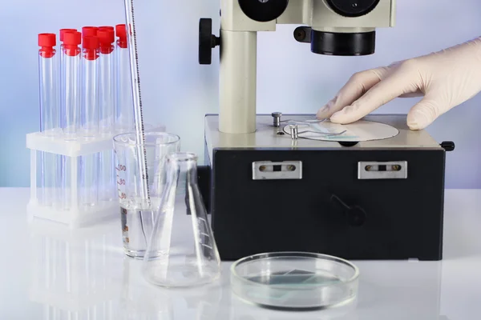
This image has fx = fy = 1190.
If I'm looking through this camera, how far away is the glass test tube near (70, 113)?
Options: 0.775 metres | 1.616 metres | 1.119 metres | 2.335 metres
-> 1.119 metres
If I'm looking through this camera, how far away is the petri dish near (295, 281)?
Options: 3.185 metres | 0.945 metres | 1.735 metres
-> 0.945 metres
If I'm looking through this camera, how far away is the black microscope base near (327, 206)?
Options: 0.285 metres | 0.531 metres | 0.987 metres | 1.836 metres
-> 0.987 metres
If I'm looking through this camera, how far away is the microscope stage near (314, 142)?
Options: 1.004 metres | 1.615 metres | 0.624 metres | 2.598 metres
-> 1.004 metres
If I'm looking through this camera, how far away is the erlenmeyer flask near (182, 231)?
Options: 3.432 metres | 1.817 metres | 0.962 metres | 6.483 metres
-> 0.962 metres
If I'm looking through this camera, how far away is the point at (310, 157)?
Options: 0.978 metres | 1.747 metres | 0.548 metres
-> 0.978 metres
